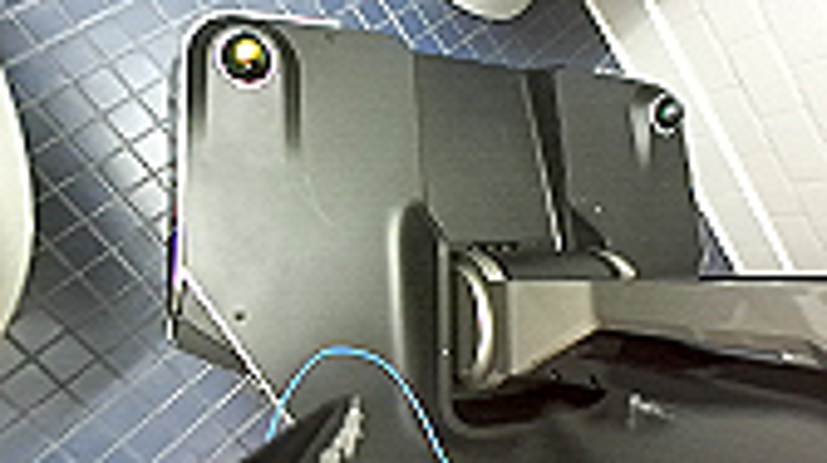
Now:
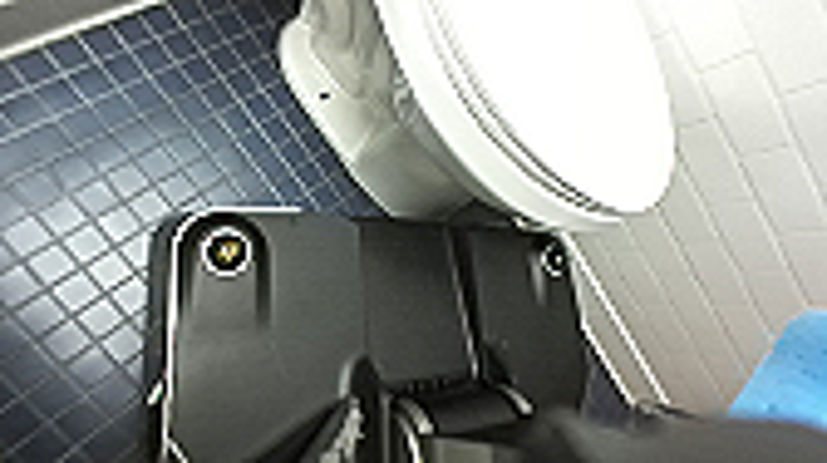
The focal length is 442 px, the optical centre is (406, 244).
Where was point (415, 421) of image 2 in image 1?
[483, 269]
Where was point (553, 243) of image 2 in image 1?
[662, 96]
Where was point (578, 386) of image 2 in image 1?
[688, 271]
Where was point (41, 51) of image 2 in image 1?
out of view
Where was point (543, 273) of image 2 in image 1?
[648, 129]
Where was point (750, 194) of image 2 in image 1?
out of view
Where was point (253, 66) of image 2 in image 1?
out of view
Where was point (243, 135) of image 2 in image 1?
out of view
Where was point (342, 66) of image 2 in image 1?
out of view
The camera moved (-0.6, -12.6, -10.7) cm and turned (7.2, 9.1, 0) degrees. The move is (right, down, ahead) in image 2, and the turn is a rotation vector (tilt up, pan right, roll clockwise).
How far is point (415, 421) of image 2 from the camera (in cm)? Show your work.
Same point in image 1: (483, 269)
Lens distortion: small
Corrected for the turn = (483, 269) rotated by (-7.2, -9.1, 0) degrees = (413, 325)
Disparity in y = 325 - 421 = -96 px
Pixels from centre = 325 - 244 = 81 px
Depth = (focal length × move down - pixels from centre × move ahead) / disparity = (442 × (-12.6) - 81 × (-10.7)) / (-96) = (-5569.2 - (-866.7)) / (-96) = -4702.5 / (-96) = 49.0 cm
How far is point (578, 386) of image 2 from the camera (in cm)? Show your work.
Same point in image 1: (688, 271)
Lens distortion: small
Corrected for the turn = (688, 271) rotated by (-7.2, -9.1, 0) degrees = (601, 323)
Disparity in y = 323 - 386 = -63 px
Pixels from centre = 323 - 244 = 79 px
Depth = (focal length × move down - pixels from centre × move ahead) / disparity = (442 × (-12.6) - 79 × (-10.7)) / (-63) = (-5569.2 - (-845.3)) / (-63) = -4723.9 / (-63) = 75.0 cm
